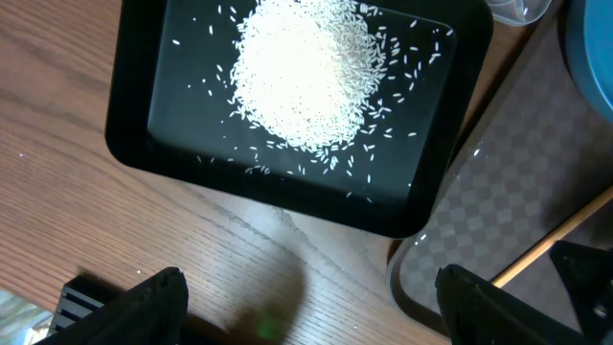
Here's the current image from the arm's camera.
Question: Relative to the hand, does the black tray @ (170, 128) fall on the left or right?
Answer: Left

Question: how far forward must the claw go to be level with the black tray @ (170, 128)
Give it in centimeters.
Answer: 20.5 centimeters

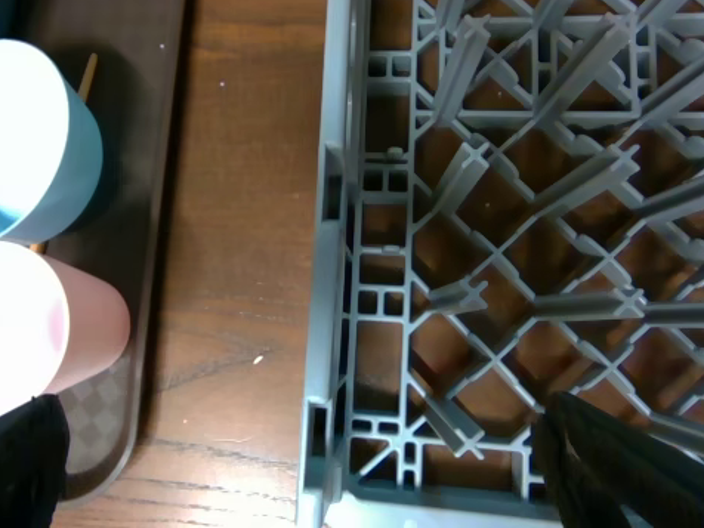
Question: Relative to the hand, does the pinkish-white cup @ (18, 321) fall on the left or right?
Answer: Left

Question: how far forward must the claw go to be level with the pinkish-white cup @ (18, 321)
Give it in centimeters.
Answer: 14.7 centimeters

